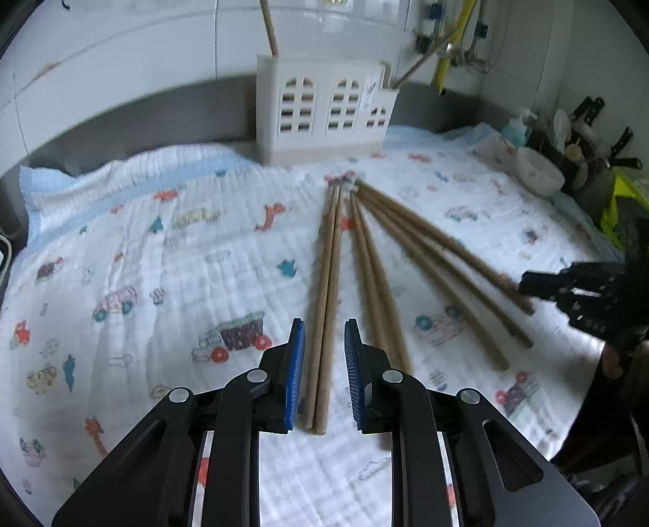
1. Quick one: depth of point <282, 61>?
Approx. 0.202m.
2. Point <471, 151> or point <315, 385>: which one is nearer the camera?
Point <315, 385>.
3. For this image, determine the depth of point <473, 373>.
Approx. 0.153m.
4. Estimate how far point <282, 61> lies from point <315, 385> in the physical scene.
Approx. 0.289m.
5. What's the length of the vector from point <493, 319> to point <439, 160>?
Approx. 0.306m.
